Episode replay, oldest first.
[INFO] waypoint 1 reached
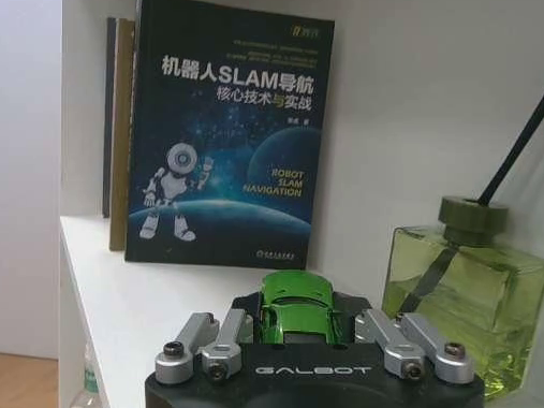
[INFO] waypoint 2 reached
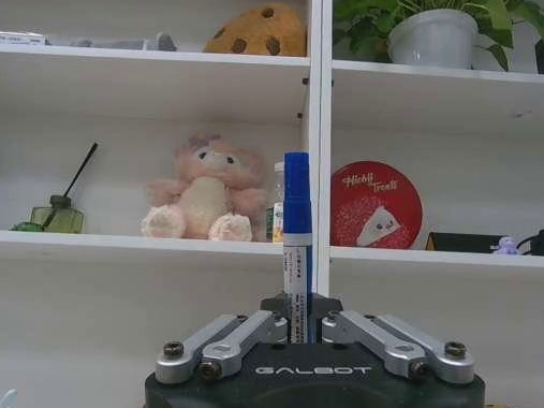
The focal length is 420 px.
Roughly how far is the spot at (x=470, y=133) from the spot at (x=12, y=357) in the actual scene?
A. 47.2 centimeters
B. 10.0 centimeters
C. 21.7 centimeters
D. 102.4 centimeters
D
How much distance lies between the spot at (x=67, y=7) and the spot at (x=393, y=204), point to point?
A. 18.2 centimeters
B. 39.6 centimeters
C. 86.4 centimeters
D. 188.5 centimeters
C
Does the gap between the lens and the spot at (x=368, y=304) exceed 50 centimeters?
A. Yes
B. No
A
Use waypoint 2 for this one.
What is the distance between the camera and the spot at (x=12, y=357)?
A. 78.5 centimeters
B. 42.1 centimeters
A
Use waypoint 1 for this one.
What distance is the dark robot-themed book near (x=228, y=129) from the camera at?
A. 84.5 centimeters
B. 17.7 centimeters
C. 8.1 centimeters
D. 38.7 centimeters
D
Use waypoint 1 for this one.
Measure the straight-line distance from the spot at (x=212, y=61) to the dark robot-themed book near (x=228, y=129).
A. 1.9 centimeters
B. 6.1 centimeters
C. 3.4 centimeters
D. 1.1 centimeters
B
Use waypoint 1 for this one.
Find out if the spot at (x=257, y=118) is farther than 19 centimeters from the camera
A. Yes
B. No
A
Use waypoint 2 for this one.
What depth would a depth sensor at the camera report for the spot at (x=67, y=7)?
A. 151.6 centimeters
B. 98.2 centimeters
B
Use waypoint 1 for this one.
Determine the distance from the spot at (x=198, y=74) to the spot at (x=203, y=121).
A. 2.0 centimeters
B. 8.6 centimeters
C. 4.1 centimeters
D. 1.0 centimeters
C
